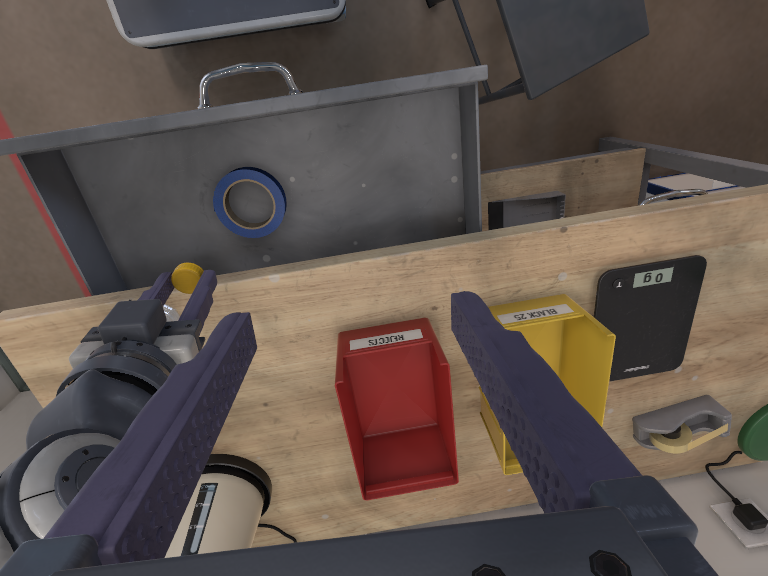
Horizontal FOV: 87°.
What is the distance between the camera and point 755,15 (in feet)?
4.222

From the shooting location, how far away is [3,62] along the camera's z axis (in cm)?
115.2

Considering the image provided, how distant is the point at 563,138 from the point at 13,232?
189.6cm

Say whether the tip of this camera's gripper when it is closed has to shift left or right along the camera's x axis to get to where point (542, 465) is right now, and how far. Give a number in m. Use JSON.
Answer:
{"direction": "right", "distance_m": 0.046}

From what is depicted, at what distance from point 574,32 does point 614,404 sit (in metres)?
0.767

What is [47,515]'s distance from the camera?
17.6cm

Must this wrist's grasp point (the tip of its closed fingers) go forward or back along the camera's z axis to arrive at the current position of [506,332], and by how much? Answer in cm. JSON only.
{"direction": "back", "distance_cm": 3.8}

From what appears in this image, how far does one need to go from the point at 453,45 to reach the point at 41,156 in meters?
1.116

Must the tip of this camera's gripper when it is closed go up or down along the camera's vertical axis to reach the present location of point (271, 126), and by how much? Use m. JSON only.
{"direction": "up", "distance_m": 0.265}

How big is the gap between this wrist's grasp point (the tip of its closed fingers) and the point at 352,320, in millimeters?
457

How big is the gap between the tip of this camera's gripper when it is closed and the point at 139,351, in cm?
19.1

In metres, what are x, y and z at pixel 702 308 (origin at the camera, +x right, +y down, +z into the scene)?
(0.532, 0.034, 0.676)

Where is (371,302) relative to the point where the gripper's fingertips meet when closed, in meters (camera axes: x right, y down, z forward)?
(-0.006, 0.008, 0.443)

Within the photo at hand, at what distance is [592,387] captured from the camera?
1.975 ft

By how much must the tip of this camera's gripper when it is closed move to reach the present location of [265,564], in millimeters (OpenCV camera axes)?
(-3, 23, -113)

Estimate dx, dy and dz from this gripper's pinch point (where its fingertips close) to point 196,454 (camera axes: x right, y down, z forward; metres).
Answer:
(-0.035, 0.029, -0.065)

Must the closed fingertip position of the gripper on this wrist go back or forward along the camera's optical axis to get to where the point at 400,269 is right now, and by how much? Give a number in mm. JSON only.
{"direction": "forward", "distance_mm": 423}

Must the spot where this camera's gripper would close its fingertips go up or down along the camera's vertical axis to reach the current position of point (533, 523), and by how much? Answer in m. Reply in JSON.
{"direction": "down", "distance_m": 0.020}

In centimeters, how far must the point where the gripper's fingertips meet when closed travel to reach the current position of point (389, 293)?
44.0

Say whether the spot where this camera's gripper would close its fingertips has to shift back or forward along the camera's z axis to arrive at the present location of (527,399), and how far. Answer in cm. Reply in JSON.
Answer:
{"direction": "back", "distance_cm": 6.8}
